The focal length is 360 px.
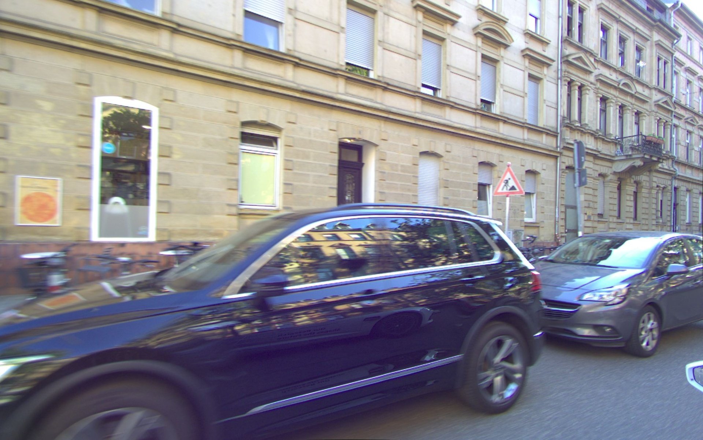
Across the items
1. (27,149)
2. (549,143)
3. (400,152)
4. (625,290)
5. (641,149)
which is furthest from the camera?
(641,149)

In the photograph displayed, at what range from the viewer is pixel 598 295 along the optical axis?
4.29m

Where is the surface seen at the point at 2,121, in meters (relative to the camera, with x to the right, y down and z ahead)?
(-6.31, -1.74, 6.47)

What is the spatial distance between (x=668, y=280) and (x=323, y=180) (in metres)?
7.39

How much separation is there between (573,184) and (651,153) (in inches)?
718

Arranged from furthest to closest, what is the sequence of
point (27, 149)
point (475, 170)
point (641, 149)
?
1. point (641, 149)
2. point (475, 170)
3. point (27, 149)

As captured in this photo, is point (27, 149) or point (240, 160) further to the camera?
point (240, 160)

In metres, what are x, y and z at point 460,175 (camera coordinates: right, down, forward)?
(3.76, -1.62, 12.76)

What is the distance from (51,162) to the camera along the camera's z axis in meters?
6.81

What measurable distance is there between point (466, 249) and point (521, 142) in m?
13.1

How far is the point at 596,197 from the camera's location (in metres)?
18.3

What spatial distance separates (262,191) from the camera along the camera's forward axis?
9.31 meters

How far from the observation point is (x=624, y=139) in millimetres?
19351

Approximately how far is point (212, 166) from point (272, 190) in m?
1.59

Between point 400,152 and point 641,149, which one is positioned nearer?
point 400,152

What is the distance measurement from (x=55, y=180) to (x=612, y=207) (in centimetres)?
2251

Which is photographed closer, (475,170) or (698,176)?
(475,170)

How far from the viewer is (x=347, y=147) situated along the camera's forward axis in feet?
38.1

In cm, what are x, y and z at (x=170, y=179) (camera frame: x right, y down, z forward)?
(-404, -91, 792)

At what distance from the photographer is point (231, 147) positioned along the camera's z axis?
28.2ft

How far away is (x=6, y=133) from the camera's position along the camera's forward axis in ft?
21.3

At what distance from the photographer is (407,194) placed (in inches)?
451

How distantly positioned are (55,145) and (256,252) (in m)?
7.07
